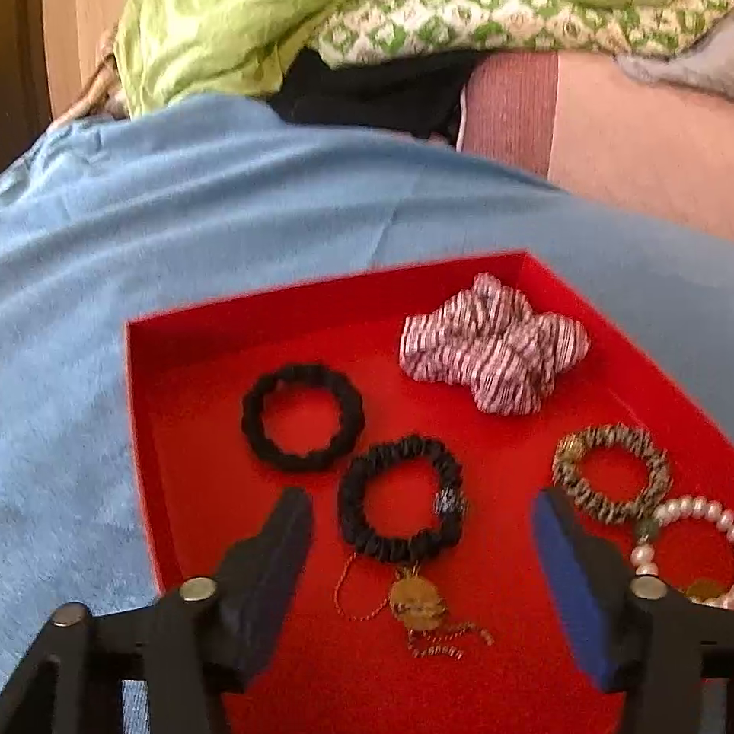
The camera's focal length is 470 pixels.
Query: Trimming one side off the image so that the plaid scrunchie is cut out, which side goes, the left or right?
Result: Right.
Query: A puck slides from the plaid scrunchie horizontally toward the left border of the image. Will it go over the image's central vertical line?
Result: Yes.
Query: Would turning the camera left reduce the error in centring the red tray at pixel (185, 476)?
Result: Yes.
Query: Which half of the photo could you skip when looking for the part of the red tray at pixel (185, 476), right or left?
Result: Right.
